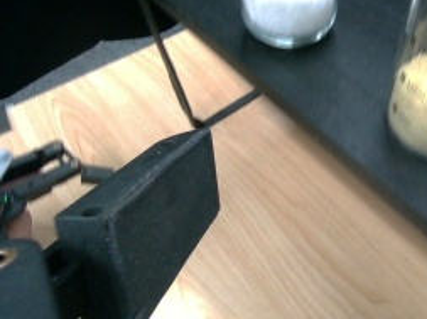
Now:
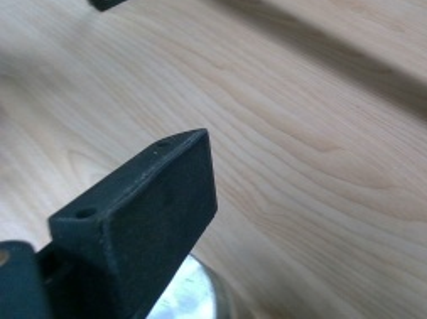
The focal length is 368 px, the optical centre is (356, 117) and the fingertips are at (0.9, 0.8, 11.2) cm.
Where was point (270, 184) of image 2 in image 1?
out of view
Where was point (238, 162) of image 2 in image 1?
[309, 308]
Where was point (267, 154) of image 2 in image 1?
[331, 302]
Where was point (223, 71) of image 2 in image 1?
[297, 209]
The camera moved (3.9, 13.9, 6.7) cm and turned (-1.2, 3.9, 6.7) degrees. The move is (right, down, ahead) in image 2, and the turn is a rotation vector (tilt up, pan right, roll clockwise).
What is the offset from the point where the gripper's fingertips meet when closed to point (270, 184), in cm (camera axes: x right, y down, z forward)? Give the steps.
In image 1: out of view, so can't triangulate
Depth by eye ≈ 25.9 cm
Right of the camera = (x - centre x) * depth / focal length = (270 - 356) * 25.9 / 368 = -6.1 cm
Down from the camera = (y - centre y) * depth / focal length = (184 - 117) * 25.9 / 368 = 4.7 cm
From the fingertips = (right, down, depth) - fingertips = (-6.1, 4.7, 25.9) - (0.9, 0.8, 11.2) = (-7.0, 3.9, 14.7) cm
Is that point where the fingertips would close? no
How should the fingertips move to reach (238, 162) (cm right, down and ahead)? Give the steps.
In image 1: (309, 308)
Lens distortion: small
Corrected for the turn = (309, 308) rotated by (1.2, -3.9, -6.7) degrees = (306, 306)
Shift in y = 306 - 162 = 144 px
Pixels from centre = 306 - 117 = 189 px
Depth = (focal length * move down - pixels from centre * move ahead) / shift = (368 * 13.9 - 189 * 6.7) / 144 = (5115.2 - 1266.3) / 144 = 3848.9 / 144 = 26.7 cm
Right of the camera = (x - centre x) * depth / focal length = (238 - 356) * 26.7 / 368 = -8.6 cm
Down from the camera = (y - centre y) * depth / focal length = (162 - 117) * 26.7 / 368 = 3.3 cm
From the fingertips = (right, down, depth) - fingertips = (-8.6, 3.3, 26.7) - (0.9, 0.8, 11.2) = (-9.5, 2.5, 15.5) cm
Is that point where the fingertips would close? no
